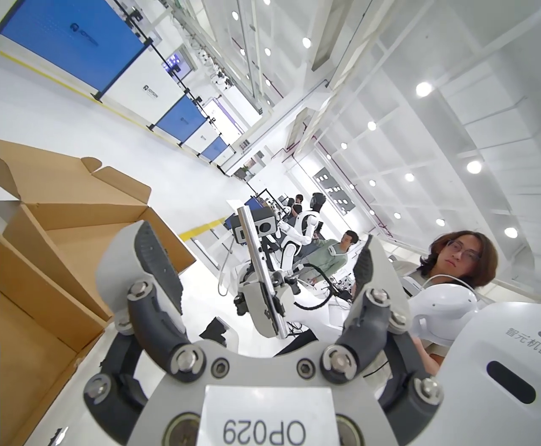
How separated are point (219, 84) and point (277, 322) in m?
7.37

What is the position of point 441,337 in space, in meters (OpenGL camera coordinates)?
(0.396, -0.265, -0.448)

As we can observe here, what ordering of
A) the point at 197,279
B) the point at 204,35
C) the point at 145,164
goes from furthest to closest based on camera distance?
the point at 204,35 > the point at 145,164 > the point at 197,279

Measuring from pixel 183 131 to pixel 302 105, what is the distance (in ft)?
9.54

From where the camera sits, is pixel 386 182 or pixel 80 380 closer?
pixel 80 380

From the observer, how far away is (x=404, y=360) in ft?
0.22

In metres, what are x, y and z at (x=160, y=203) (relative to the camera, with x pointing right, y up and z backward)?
(-1.283, 0.225, -2.292)

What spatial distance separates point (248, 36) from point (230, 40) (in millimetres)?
1583

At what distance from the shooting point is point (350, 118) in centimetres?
502.0

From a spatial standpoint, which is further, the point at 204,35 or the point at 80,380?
the point at 204,35

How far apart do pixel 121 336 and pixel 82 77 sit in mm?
3892

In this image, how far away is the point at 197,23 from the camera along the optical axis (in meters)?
4.91

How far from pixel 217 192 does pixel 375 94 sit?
3.93 metres

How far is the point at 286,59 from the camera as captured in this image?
492.5 centimetres

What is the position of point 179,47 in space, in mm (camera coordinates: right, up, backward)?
(-2273, 4402, -4797)

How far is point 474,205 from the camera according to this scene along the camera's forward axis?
3.72 m

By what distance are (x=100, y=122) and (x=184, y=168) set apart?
184.2 cm

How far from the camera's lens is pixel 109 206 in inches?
17.29

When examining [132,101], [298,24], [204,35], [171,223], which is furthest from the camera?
[204,35]

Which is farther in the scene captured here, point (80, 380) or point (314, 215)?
point (314, 215)

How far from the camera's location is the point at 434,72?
9.153 ft

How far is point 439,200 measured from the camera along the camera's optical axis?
441.7cm

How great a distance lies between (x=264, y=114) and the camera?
19.613 feet
